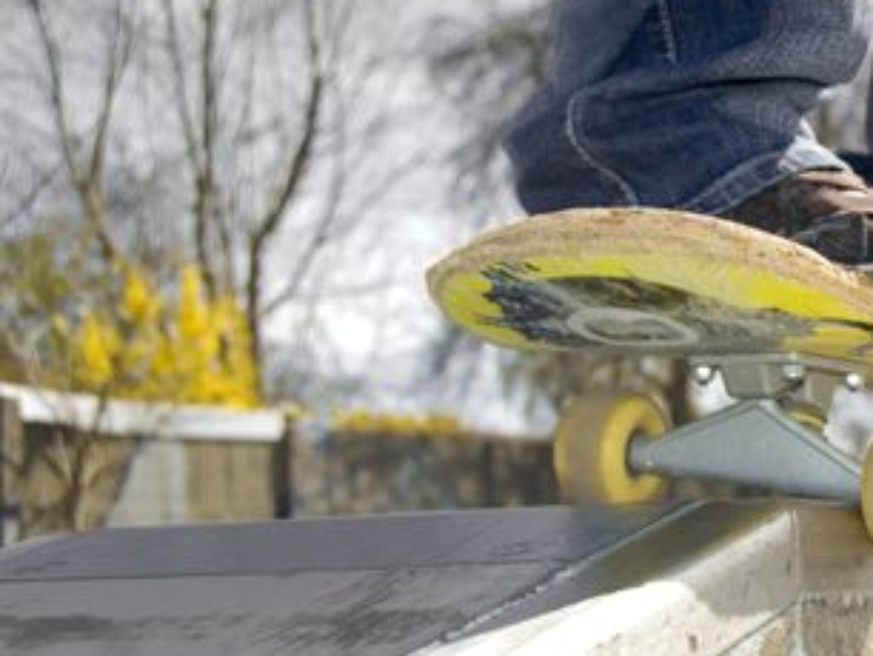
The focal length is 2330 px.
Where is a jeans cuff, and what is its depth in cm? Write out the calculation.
Location: (763, 175)
Edges: (683, 206), (828, 149)
Size in the image = √((828 - 683)² + (206 - 149)²) = 156 px
True size ≈ 7.5 cm
Distance = focal length · true size / size in the image = 2330 · 7.5 / 156 = 112.0 cm
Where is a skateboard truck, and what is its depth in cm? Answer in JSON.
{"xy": [777, 452], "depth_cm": 115.1}
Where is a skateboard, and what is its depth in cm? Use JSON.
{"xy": [817, 357], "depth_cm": 116.7}
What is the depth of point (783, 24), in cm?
113.4
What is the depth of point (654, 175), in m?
1.135
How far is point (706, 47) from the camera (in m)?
1.140
